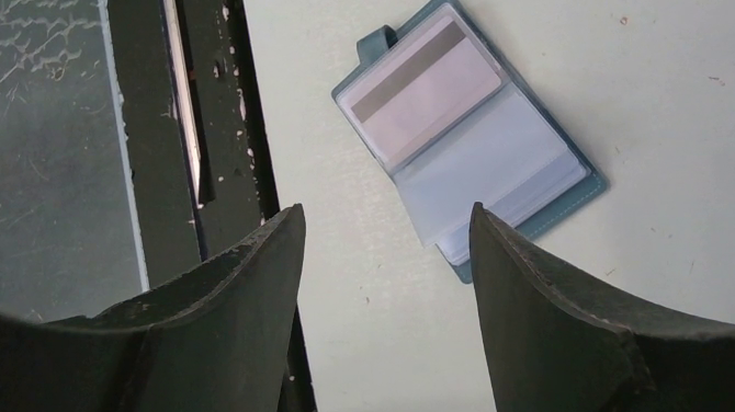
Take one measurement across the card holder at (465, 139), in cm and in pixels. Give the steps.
Real size ≈ 16.3 cm
Edge pixels: (384, 26), (532, 238)
Apparent size = √((532 - 384)² + (238 - 26)²) = 259 px
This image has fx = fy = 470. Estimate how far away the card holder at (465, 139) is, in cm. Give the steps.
Distance from the camera = focal length · real size / apparent size = 470 · 16.3 / 259 = 29.6 cm
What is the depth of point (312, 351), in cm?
33.6
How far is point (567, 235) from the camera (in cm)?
27.8
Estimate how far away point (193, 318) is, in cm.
6.8
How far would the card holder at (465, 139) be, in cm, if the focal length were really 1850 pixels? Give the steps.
Distance from the camera = focal length · real size / apparent size = 1850 · 16.3 / 259 = 116.4 cm
